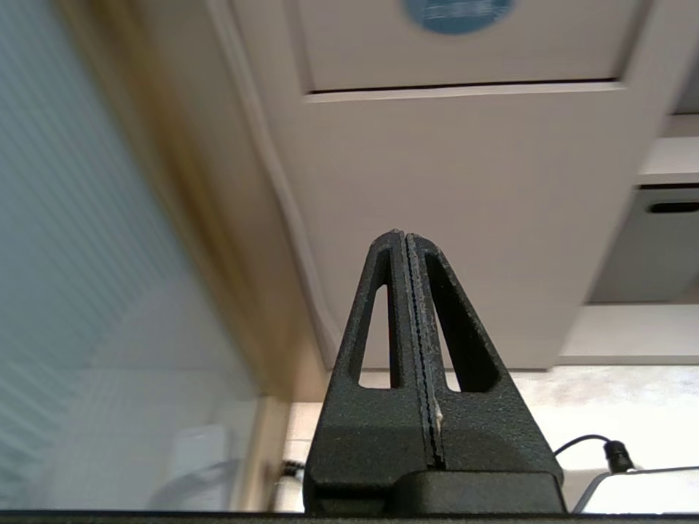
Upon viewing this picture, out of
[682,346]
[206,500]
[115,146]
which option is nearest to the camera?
[115,146]

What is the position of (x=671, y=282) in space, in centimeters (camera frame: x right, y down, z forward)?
(56.1, 3.4, 80.0)

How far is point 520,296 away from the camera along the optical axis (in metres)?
0.66

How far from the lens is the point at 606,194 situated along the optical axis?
1.699ft

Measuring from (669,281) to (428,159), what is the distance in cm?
58.6

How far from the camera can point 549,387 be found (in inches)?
31.87

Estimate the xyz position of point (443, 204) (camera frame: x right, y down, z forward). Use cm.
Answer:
(10.7, -6.5, 53.2)

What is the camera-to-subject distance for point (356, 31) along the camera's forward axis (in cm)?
40.3

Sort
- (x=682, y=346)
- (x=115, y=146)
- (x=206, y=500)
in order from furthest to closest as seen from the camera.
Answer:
(x=682, y=346)
(x=206, y=500)
(x=115, y=146)

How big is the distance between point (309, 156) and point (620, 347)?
2.165ft

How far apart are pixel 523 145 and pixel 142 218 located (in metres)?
0.37

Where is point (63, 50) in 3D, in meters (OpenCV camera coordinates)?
(-0.187, -0.139, 0.316)

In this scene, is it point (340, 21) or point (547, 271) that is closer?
point (340, 21)

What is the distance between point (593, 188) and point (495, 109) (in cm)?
16.2

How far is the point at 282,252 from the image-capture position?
54.2 cm

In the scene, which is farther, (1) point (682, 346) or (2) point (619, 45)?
(1) point (682, 346)

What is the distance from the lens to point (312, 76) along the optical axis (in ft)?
1.43

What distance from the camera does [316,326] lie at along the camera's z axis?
67.2 centimetres

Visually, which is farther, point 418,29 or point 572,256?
point 572,256

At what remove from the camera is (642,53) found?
1.314 feet

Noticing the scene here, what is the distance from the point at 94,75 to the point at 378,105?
233mm

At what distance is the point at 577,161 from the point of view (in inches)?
19.12

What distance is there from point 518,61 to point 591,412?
614 millimetres
